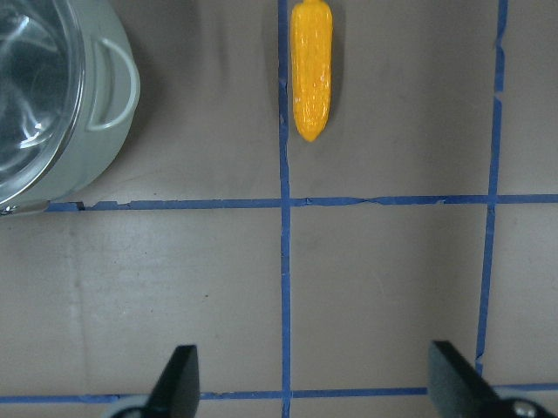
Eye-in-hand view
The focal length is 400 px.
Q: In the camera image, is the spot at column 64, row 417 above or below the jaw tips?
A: Below.
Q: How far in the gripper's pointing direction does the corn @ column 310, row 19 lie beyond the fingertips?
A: 25.8 centimeters.
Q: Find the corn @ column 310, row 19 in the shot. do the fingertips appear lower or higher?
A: Lower.
